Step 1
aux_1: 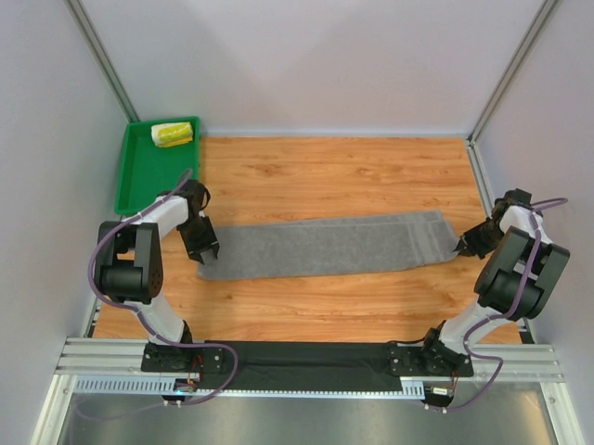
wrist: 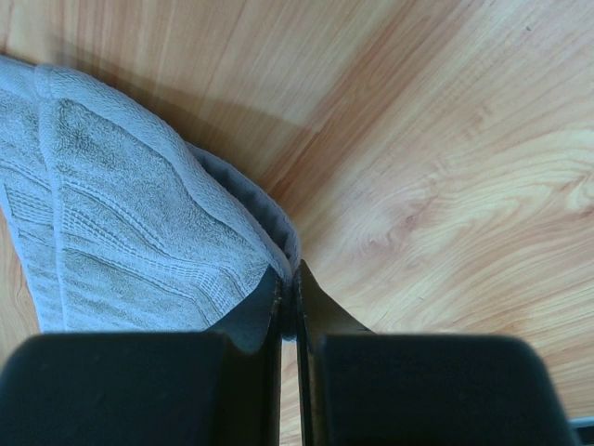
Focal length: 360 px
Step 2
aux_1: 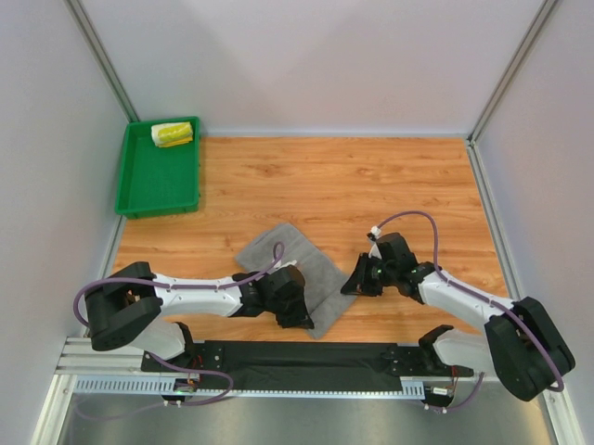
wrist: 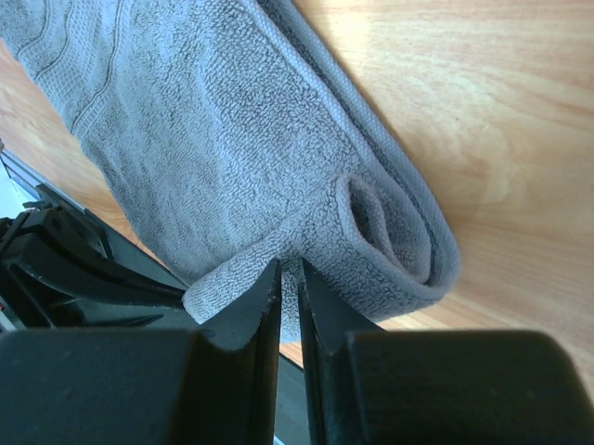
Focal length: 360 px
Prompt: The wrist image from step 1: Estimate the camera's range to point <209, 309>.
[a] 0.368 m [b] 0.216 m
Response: b

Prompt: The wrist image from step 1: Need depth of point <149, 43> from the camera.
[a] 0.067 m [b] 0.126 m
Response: b

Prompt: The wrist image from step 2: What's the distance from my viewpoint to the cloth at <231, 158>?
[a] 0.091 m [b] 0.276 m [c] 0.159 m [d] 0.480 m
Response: c

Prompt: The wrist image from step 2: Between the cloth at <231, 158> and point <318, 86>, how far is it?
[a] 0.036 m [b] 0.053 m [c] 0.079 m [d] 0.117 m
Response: b

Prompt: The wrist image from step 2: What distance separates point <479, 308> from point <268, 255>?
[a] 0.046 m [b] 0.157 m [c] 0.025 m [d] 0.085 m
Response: d

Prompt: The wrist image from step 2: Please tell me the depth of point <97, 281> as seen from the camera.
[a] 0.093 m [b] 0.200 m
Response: b

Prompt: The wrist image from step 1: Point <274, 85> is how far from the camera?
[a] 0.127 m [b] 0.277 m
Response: a

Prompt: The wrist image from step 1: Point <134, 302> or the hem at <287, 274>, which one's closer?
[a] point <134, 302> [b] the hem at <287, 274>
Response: b

